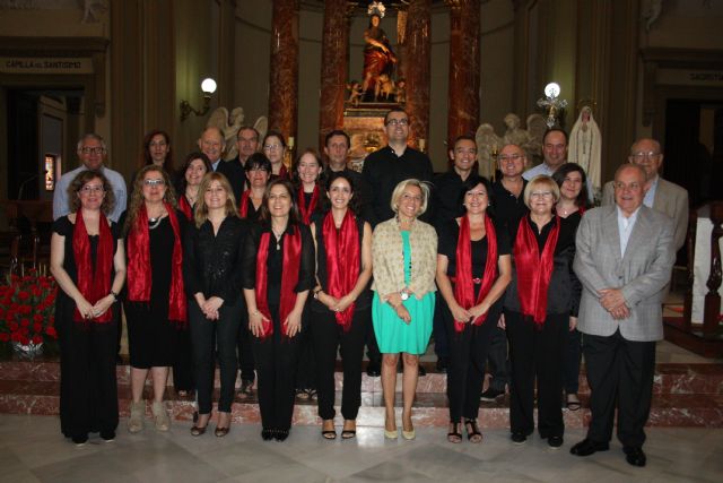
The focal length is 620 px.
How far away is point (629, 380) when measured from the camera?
3.80 metres

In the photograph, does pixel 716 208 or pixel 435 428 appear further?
pixel 716 208

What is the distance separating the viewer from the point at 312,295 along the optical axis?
4.05m

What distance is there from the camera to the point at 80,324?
3.90 metres

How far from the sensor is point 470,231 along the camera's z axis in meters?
3.99

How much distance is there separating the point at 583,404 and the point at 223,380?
8.57ft

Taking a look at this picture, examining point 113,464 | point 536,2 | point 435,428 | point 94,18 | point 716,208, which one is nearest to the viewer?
point 113,464

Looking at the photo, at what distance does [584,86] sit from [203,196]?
9.24 metres

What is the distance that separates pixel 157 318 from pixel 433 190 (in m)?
2.18

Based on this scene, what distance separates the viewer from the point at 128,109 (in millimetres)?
11219

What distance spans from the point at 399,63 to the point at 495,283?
10268 mm

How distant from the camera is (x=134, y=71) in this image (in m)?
11.2

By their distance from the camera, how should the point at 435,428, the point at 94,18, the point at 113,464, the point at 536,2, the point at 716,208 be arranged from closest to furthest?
the point at 113,464 → the point at 435,428 → the point at 716,208 → the point at 94,18 → the point at 536,2

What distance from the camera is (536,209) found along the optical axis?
155 inches

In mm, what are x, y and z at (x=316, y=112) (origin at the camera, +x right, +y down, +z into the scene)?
(-1168, -3370, 16188)

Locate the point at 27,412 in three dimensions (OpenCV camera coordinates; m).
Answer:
(-2.46, 1.26, 4.56)

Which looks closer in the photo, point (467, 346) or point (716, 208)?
point (467, 346)

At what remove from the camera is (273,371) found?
4.02 meters

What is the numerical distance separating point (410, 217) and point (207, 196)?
1.32 m

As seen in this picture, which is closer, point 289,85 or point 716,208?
point 716,208

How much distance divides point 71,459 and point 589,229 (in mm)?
3447

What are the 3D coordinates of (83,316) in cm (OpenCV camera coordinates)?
(-174, 47, 387)

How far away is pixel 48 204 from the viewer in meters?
9.09
